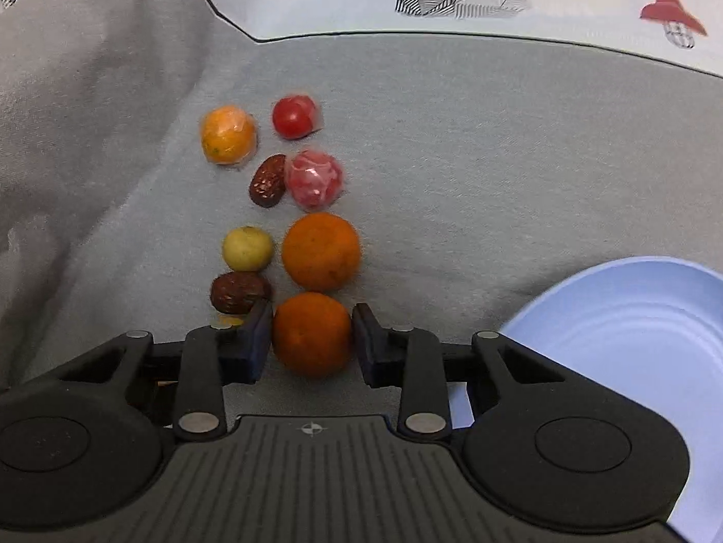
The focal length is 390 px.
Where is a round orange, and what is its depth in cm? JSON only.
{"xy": [312, 325], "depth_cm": 13.0}
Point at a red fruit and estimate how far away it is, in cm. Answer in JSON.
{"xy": [297, 116], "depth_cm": 23.8}
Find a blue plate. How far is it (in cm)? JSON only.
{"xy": [600, 334], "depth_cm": 12.7}
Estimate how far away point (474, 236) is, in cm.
18.1
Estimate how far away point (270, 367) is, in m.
0.176
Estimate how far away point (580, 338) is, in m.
0.129
